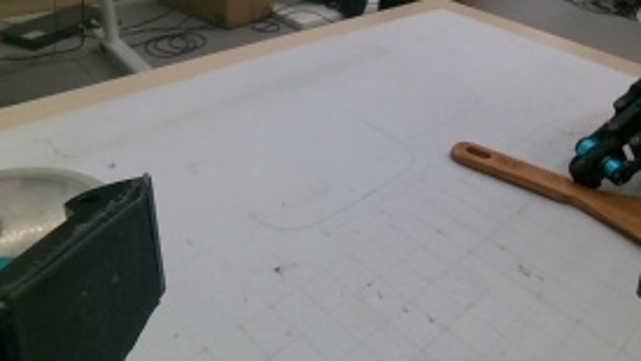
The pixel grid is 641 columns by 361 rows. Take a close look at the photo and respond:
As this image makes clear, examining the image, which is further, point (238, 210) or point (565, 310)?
point (238, 210)

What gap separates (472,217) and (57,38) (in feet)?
6.886

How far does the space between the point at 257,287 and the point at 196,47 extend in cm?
195.4

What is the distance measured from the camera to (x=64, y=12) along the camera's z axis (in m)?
2.150

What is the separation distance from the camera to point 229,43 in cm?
214.6

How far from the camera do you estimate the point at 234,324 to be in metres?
0.260

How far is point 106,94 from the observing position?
0.450 m

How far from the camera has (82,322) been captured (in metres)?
0.067

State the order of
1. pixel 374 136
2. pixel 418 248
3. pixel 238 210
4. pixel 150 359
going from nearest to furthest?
pixel 150 359 → pixel 418 248 → pixel 238 210 → pixel 374 136

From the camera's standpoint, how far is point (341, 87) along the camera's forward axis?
48.4cm

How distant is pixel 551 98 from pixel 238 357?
40.2 centimetres

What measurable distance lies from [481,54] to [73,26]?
1.929m

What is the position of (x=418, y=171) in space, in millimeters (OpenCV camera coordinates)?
(74, -7, 377)

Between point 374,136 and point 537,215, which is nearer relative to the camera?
point 537,215

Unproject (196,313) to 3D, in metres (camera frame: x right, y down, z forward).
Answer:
(-0.063, 0.068, 0.266)

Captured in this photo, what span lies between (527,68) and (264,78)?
0.293m

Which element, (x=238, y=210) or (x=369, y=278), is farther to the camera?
(x=238, y=210)

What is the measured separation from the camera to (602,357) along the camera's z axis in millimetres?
251

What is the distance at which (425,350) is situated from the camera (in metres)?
0.252

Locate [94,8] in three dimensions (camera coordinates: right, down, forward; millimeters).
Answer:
(-949, -729, 2171)

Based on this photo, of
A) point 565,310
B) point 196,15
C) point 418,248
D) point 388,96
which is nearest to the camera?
point 565,310

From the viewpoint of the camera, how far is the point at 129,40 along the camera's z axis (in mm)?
2099

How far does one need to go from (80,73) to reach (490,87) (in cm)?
171.0
